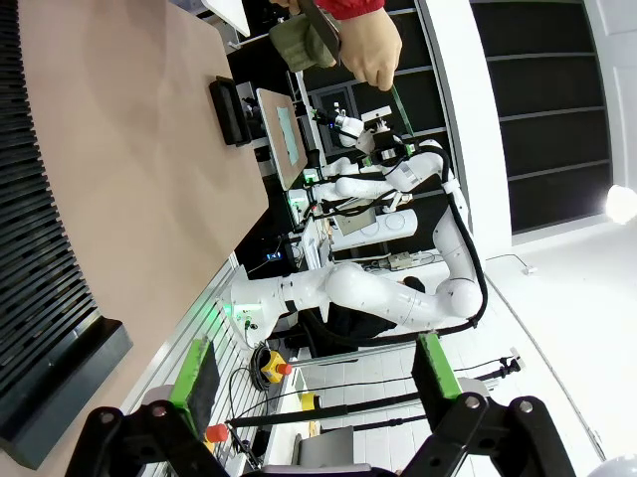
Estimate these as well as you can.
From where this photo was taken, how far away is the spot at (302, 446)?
around 1.14 meters
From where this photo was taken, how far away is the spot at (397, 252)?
around 5.37 meters
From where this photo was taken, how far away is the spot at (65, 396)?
around 0.22 meters
